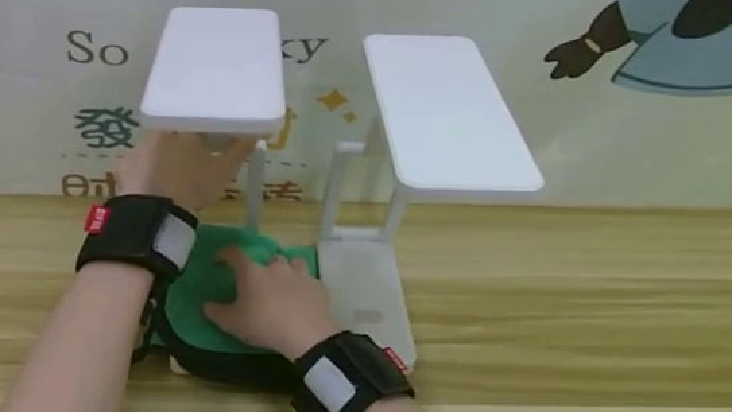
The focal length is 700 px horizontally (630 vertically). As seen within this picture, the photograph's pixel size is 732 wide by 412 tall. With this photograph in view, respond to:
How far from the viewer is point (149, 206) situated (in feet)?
1.34

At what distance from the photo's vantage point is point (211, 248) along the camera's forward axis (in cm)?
59.2

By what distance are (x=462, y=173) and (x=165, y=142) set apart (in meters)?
0.24

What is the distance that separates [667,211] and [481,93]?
0.45m

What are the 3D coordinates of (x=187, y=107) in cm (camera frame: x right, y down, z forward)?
(-8.8, -5.4, 33.5)

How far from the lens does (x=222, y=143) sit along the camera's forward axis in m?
0.52

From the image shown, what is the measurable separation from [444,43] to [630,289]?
0.38 metres

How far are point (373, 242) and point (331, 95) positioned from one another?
15.4 centimetres

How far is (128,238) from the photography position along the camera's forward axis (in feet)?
1.30

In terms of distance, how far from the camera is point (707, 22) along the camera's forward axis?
1.993 ft

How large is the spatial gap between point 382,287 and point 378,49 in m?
0.28

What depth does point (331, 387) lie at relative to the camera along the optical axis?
0.45 meters

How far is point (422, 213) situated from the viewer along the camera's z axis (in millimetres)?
714

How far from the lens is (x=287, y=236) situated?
68.3cm

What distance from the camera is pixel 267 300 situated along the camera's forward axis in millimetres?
518

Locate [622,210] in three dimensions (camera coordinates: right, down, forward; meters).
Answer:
(0.253, 0.001, 0.771)

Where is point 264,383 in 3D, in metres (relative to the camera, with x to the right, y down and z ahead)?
(-0.079, 0.151, 0.554)
